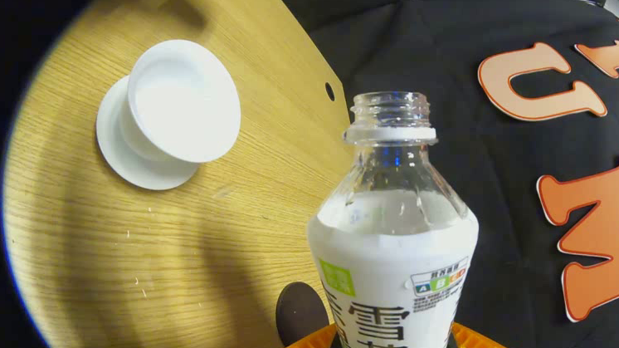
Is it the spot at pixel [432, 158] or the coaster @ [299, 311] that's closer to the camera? the coaster @ [299, 311]
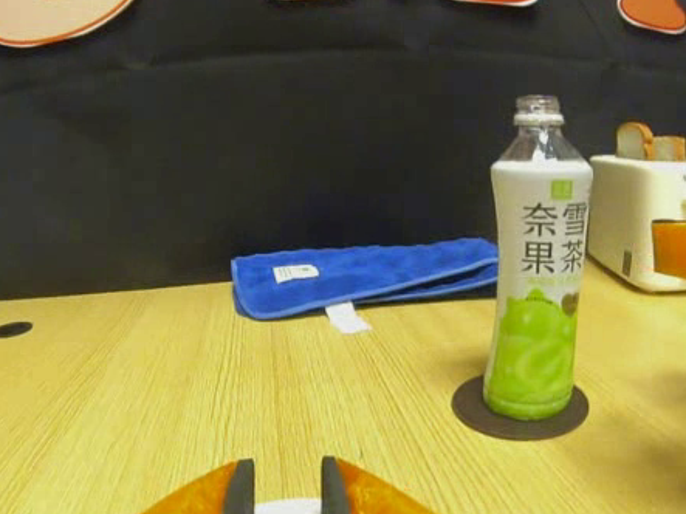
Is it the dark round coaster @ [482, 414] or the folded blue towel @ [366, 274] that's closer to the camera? the dark round coaster
